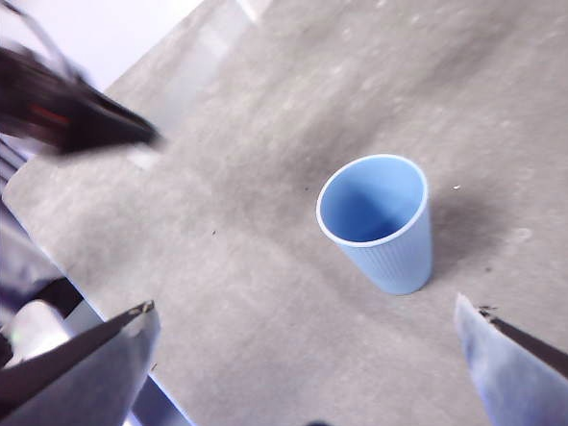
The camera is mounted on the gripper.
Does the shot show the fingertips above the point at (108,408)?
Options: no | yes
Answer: yes
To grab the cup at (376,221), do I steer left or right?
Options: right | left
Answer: right
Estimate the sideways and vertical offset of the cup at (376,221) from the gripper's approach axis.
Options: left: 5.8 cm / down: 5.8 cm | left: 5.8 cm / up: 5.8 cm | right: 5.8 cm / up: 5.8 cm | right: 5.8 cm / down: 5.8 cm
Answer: right: 5.8 cm / down: 5.8 cm
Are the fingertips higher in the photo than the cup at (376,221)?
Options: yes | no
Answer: no
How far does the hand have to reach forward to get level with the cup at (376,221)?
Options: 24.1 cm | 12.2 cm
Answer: 24.1 cm
